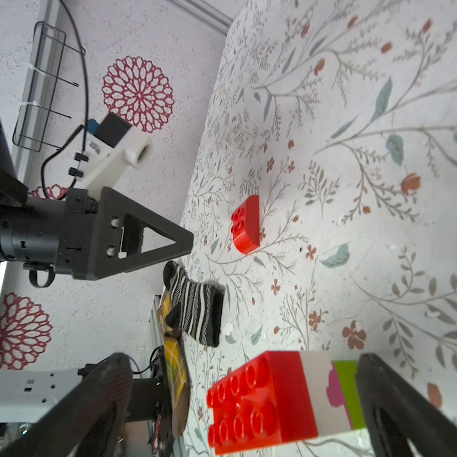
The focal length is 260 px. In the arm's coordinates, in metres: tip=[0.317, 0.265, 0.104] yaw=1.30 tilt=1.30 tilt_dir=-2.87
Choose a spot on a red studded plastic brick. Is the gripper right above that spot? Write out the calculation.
Red studded plastic brick: at (259, 402)
Spot straight below the gripper: (404, 373)
Offset right in the image ≈ -0.023 m
Offset up in the image ≈ -0.012 m
Image right, in the arm's axes = (cos(yaw), sin(yaw)) = (cos(1.30), sin(1.30)) = (0.267, 0.964)
Image up, in the arm's axes = (-sin(yaw), cos(yaw)) = (-0.964, 0.267)
Move = offset right × image right + offset up × image up = -0.023 × (0.267, 0.964) + (-0.012) × (-0.964, 0.267) = (0.005, -0.025) m
Goal = tip + move = (0.317, 0.265) + (0.005, -0.025) = (0.322, 0.240) m
Distance to move = √(0.005² + (-0.025)²) = 0.025 m
Lined up (within 0.02 m)? 0.025 ≥ 0.02, so no
